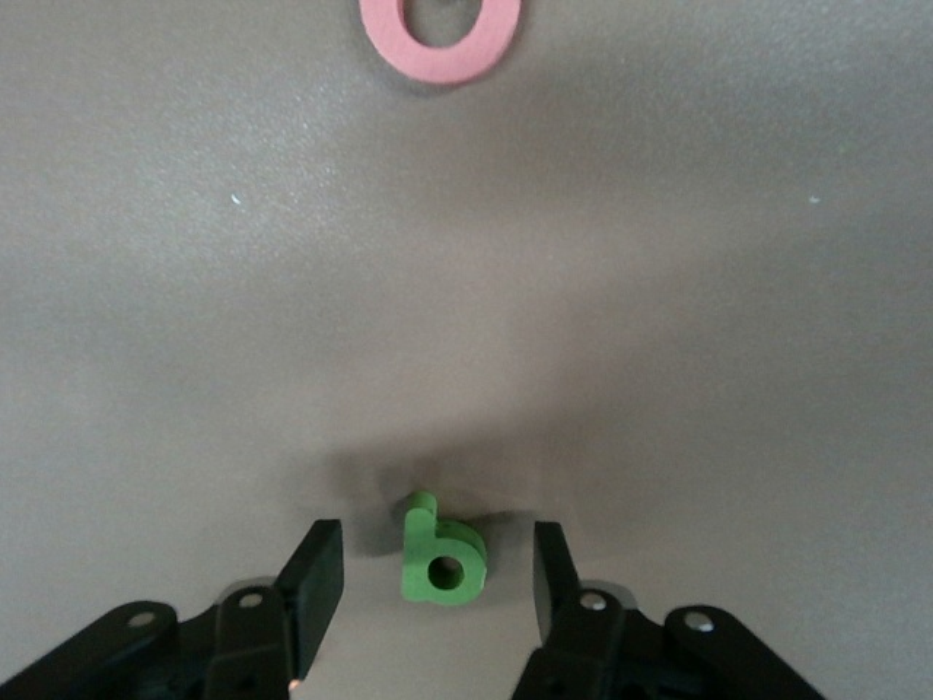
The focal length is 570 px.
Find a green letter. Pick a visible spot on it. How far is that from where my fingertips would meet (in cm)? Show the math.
Where the fingertips would meet: pixel (435, 569), depth ≈ 16.4 cm
Green letter: pixel (439, 554), depth ≈ 15.8 cm
Ahead = object depth - fingertip depth = 15.8 - 16.4 = -0.6 cm
Right of the fingertips ≈ 0.1 cm
Down from the fingertips ≈ -0.7 cm
Distance = sqrt(ahead^2 + right^2 + down^2) = sqrt((-0.6)^2 + 0.1^2 + (-0.7)^2) = 0.9 cm
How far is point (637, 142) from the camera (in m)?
0.127
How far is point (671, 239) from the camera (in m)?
0.134
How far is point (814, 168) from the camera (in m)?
0.127
